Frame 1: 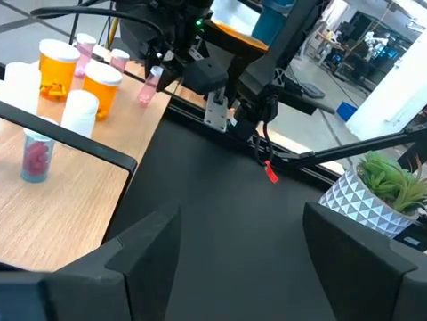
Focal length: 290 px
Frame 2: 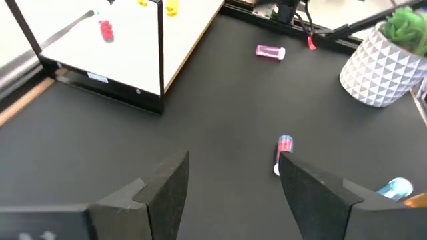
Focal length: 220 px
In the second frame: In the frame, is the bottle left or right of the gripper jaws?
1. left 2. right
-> 2
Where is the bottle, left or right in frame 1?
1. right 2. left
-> 2
